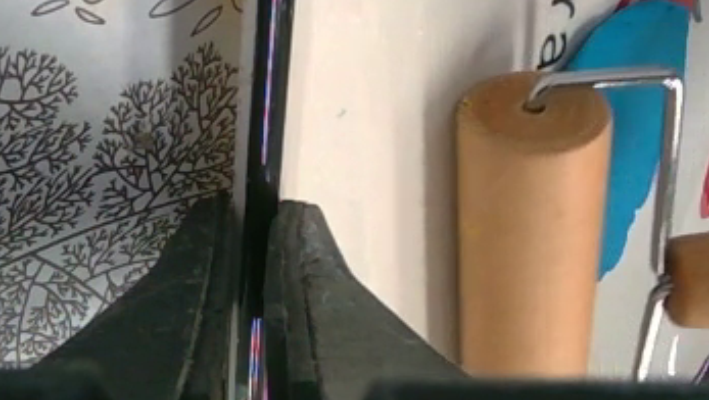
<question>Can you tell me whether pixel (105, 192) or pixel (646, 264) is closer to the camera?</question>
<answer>pixel (105, 192)</answer>
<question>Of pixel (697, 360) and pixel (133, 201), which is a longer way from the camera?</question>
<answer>pixel (697, 360)</answer>
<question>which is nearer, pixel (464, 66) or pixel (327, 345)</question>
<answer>pixel (327, 345)</answer>
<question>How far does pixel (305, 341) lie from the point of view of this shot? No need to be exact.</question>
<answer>roughly 3 inches</answer>
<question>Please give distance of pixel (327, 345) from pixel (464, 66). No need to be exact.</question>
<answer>roughly 4 inches</answer>
